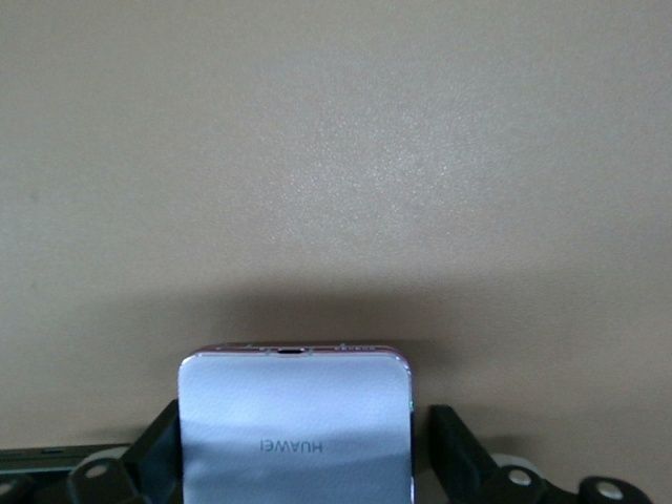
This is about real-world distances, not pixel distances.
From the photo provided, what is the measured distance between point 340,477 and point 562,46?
155 millimetres

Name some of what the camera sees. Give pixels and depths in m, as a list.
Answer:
- phone [294, 420]: 0.124 m

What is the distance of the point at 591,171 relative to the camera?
0.13 m

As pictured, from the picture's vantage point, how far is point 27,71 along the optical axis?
0.14m

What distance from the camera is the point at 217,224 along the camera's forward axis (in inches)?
5.52

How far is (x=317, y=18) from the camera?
0.445ft

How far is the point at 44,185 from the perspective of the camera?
0.14 meters

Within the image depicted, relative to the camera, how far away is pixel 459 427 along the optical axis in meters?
0.13

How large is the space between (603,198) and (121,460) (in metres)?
0.17

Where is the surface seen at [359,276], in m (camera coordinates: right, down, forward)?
(0.007, 0.007, 0.139)

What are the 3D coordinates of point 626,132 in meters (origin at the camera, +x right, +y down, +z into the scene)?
(0.095, -0.041, 0.133)

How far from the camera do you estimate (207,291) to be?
5.56 inches

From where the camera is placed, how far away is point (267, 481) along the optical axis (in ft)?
0.41

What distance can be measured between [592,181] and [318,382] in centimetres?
11.1

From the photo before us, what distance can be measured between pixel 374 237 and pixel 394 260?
0.034 feet
